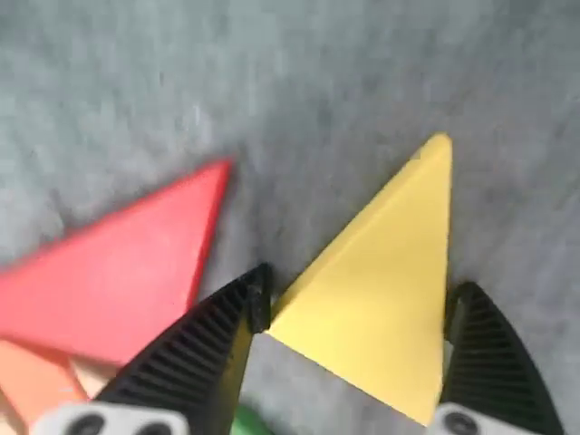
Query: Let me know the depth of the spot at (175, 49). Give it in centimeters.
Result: Approximately 8.7 cm
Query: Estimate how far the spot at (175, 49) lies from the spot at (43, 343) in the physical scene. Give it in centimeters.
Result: Approximately 9.8 cm
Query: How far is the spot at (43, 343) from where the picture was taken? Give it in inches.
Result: Approximately 5.0 in
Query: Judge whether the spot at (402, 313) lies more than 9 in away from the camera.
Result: No
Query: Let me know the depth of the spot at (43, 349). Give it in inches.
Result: Approximately 4.9 in
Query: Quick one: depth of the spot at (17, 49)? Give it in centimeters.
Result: Approximately 8.8 cm
